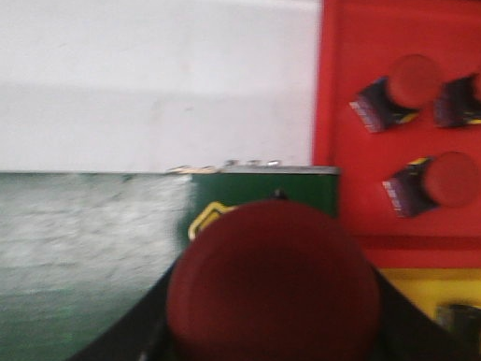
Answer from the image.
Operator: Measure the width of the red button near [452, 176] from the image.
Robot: Around 0.035 m.
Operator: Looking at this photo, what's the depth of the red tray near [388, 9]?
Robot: Around 0.402 m.
